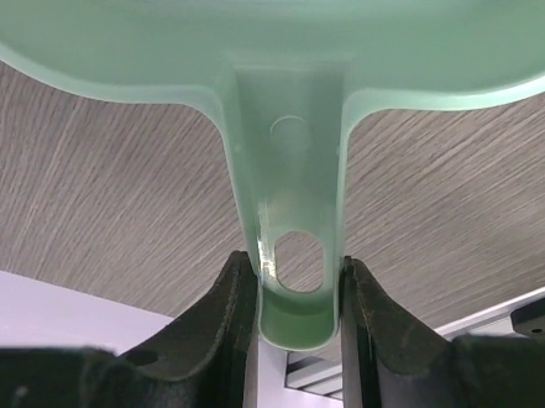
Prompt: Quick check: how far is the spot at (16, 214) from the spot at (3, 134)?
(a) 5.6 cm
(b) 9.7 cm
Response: (a) 5.6 cm

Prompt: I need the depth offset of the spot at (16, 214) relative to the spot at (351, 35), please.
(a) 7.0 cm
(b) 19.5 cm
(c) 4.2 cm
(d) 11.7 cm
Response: (d) 11.7 cm

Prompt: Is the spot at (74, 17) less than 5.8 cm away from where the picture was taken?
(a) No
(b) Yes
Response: (a) No

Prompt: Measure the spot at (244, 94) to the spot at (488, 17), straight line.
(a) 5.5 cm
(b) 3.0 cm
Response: (a) 5.5 cm

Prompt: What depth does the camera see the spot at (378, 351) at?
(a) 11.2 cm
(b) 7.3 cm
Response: (b) 7.3 cm

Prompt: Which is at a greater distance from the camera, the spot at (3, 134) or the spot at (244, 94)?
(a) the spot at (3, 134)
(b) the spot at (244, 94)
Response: (a) the spot at (3, 134)

